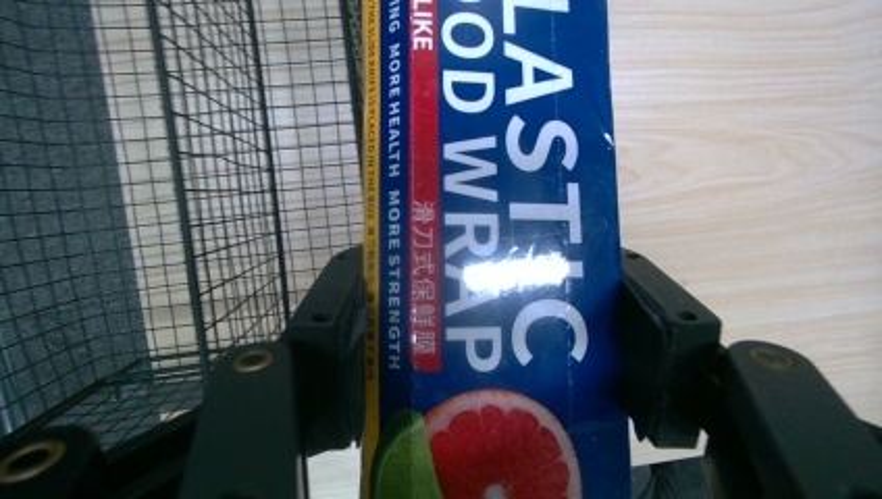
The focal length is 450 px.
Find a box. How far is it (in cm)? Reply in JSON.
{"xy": [498, 423], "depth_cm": 8.0}
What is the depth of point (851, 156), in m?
0.362
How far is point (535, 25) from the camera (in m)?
0.091
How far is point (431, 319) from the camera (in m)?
0.081
